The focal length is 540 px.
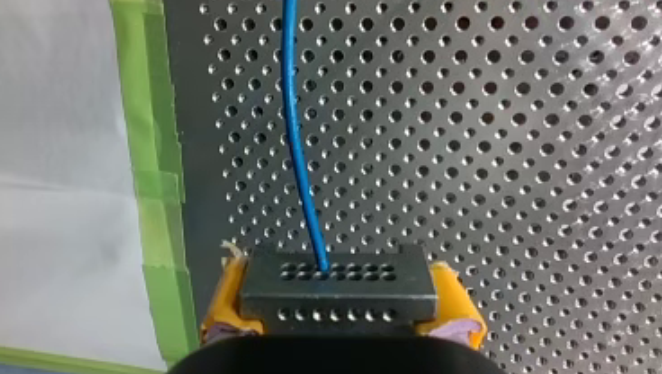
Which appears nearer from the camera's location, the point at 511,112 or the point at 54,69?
the point at 511,112

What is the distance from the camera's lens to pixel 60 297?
1.704 feet

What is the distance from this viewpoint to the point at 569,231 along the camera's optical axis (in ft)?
1.26

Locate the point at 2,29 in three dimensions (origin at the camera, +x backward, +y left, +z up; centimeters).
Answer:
(-41.2, 24.7, 11.8)

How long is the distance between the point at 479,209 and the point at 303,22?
0.18m

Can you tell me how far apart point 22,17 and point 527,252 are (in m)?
0.41

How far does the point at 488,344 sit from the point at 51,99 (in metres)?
0.40

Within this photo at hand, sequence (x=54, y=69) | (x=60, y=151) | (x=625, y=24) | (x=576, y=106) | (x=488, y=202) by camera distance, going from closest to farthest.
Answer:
1. (x=625, y=24)
2. (x=576, y=106)
3. (x=488, y=202)
4. (x=54, y=69)
5. (x=60, y=151)

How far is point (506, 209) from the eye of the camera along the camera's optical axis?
38.5 cm

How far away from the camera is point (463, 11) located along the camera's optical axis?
1.104 feet

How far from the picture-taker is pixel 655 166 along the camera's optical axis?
1.165 ft

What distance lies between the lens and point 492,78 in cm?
34.9

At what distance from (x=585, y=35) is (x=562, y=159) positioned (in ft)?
0.26

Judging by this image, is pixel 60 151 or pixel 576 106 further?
pixel 60 151

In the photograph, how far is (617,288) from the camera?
15.49 inches

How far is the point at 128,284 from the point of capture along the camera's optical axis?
0.49 metres

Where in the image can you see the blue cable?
(292, 105)

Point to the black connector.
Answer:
[339,281]

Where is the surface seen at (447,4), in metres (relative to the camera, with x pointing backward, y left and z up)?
(-0.338, -0.071, 0.112)
